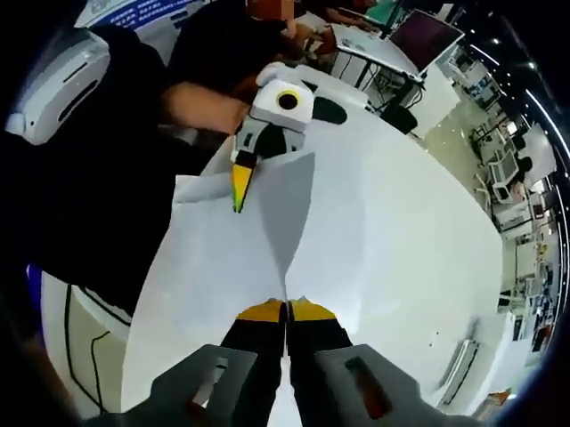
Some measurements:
Prompt: Find the depth of the held paper sheets at (x=258, y=258). Give it in centimetres.
Response: 27.4 cm.

Prompt: How far apart are the surface at (x=254, y=219) and the held paper sheets at (x=258, y=258) in real space, point to point? Give it in centimetres.
Response: 6.1 cm.

Prompt: What depth would a depth sensor at the camera report for the surface at (x=420, y=197)? Give it in centimetres.
Response: 36.3 cm.

